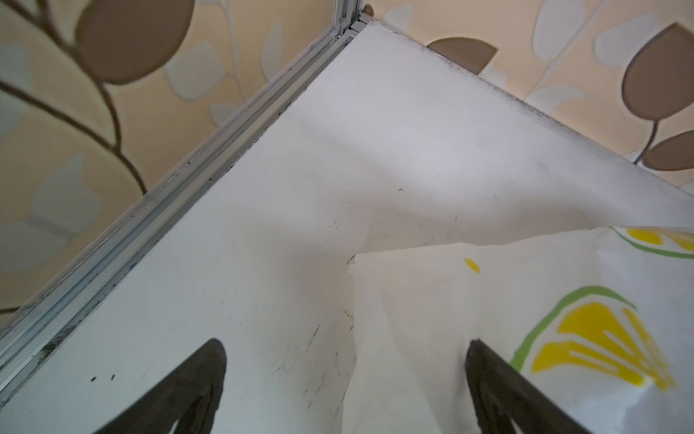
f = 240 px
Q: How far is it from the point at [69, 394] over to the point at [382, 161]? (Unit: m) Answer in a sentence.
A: From the point at [69, 394] to the point at [382, 161] it is 0.303m.
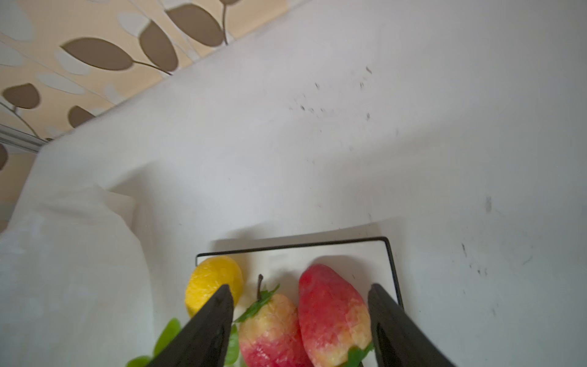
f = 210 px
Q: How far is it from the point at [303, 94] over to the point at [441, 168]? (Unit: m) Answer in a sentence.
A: From the point at [303, 94] to the point at [441, 168] it is 0.181m.
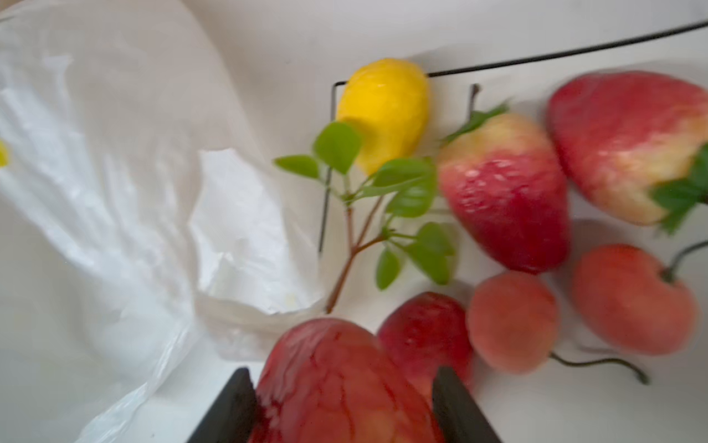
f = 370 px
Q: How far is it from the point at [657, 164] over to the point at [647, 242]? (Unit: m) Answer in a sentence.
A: From the point at [657, 164] to the point at [647, 242] it is 0.046m.
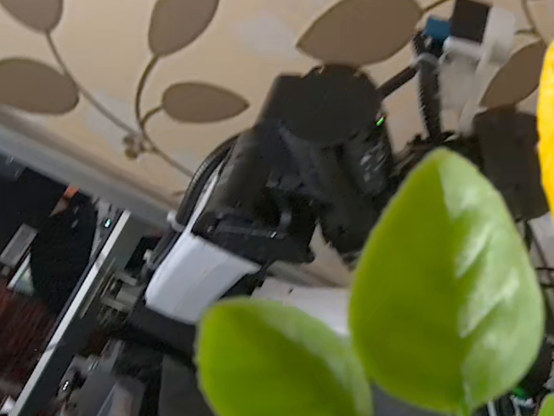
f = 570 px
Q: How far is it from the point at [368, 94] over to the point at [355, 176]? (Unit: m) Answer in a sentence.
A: From the point at [368, 94] to the point at [355, 176] it is 0.045m.
